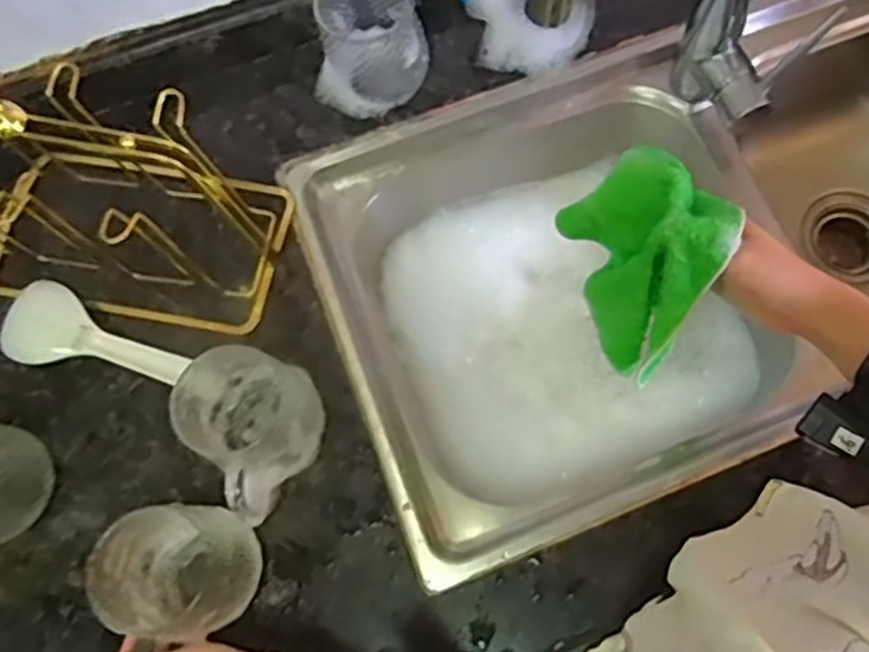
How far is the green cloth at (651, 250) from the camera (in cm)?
56.1
